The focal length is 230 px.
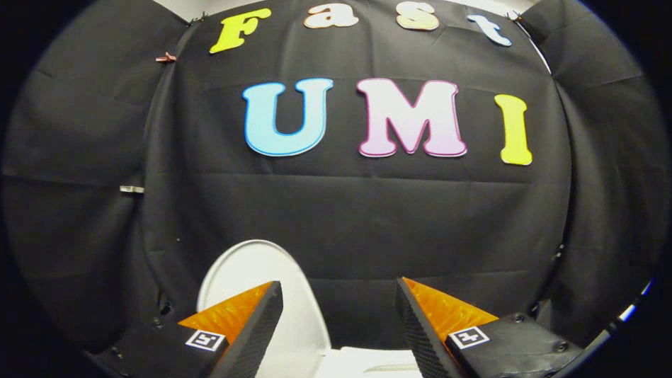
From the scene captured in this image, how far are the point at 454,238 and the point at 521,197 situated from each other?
0.330 m

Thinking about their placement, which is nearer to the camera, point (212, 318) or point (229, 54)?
point (212, 318)

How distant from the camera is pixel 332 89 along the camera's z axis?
2.410ft

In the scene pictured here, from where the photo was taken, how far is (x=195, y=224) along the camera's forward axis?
0.773 meters

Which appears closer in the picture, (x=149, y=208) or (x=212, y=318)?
(x=212, y=318)

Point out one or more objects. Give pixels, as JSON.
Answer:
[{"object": "white toilet lid", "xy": [250, 266]}, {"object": "small clip", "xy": [166, 58]}]

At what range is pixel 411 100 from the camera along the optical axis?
0.705 m

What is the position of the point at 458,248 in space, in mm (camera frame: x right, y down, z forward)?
(410, 230, 679)

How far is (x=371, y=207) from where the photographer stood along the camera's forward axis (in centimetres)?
71.4

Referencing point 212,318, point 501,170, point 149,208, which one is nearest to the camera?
point 212,318

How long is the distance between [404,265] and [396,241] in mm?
98

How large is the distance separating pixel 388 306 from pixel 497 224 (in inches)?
19.85

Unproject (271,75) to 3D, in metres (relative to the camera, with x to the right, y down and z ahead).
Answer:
(-0.244, -0.490, 0.753)

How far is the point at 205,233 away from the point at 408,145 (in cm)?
80.8

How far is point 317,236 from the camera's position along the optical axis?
2.383 feet

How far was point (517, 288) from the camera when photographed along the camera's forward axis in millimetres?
640

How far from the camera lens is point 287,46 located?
752 mm

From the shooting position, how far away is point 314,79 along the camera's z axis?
29.12 inches
